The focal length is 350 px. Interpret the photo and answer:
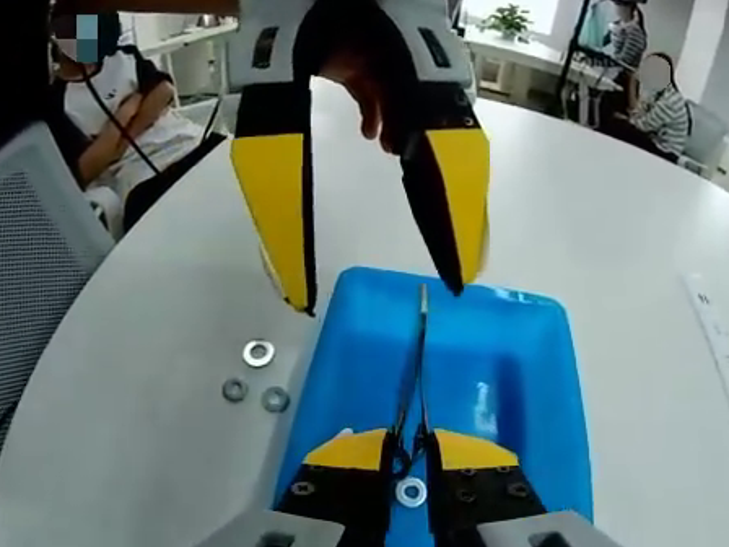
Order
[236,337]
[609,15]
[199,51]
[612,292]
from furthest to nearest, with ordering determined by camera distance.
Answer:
1. [199,51]
2. [609,15]
3. [612,292]
4. [236,337]

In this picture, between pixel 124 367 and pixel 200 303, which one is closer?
pixel 124 367

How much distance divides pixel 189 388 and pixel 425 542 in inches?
6.11

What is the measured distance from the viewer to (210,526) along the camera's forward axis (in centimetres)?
12.6

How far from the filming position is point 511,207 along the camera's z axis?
32.2 cm

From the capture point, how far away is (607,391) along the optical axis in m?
0.178

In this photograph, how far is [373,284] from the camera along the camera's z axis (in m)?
0.179

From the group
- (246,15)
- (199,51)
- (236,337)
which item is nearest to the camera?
(246,15)

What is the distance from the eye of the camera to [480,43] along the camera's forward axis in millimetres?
1638

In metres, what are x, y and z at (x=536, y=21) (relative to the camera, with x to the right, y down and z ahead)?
(1.776, -2.839, 2.709)

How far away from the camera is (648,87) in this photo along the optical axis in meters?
1.228

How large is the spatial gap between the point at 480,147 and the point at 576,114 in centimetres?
232.3

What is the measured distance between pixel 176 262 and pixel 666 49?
142.57 inches

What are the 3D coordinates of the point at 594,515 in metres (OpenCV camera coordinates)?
(0.121, 0.136, 0.123)

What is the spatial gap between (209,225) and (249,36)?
222mm

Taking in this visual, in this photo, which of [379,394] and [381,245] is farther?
[381,245]

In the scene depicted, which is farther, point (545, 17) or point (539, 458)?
point (545, 17)

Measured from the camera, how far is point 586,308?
9.05 inches

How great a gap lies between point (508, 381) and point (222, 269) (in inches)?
8.52

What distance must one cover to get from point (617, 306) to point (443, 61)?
0.808 feet

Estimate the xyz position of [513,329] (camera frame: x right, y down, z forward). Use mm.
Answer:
(84, 32, 181)

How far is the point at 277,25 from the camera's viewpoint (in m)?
0.095

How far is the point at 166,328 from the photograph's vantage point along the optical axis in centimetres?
21.0
